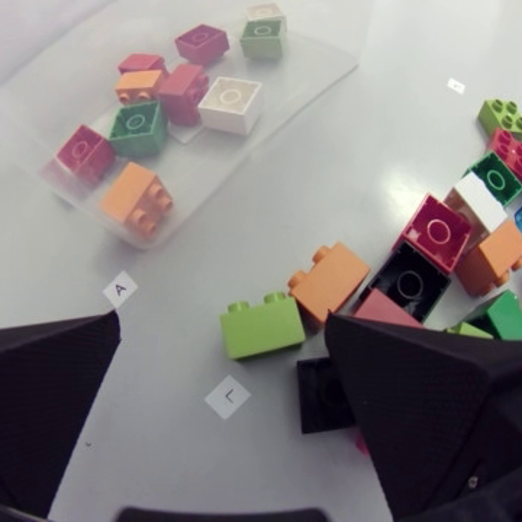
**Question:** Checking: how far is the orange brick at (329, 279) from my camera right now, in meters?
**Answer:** It's 0.129 meters away.

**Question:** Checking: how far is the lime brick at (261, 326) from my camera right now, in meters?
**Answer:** It's 0.126 meters away.

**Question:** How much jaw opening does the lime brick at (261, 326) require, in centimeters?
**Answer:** I'd say 2.0 centimeters.

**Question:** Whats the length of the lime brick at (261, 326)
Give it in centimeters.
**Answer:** around 3.2 centimeters

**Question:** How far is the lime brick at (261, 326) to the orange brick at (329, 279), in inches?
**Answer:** It's about 1.3 inches.

